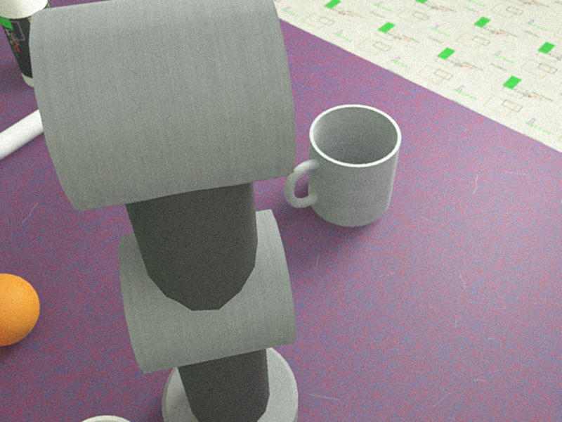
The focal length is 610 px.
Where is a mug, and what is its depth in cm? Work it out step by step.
Position in the image: (348, 183)
Edge pixels: (326, 219), (373, 108)
Size in the image = √((373 − 326)² + (219 − 108)²) = 121 px
Actual size ≈ 12.6 cm
Distance = focal length × actual size ÷ size in the image = 610 × 12.6 ÷ 121 = 63.5 cm
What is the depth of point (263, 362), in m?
0.435
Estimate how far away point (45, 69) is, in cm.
21.8
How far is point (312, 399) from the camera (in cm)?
52.8
